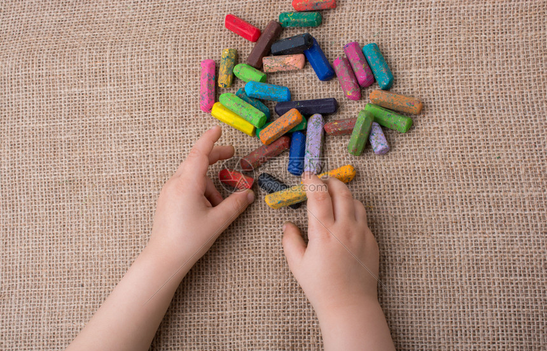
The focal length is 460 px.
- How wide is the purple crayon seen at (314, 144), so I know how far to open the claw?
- I'd estimate 1.3 cm.
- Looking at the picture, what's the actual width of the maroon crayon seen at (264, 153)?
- The maroon crayon seen at (264, 153): about 1.2 cm.
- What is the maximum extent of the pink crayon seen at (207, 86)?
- close to 4.2 cm
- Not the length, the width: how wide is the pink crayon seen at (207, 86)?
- The pink crayon seen at (207, 86): about 1.1 cm.
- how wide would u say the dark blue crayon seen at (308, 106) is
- Looks like 1.2 cm.
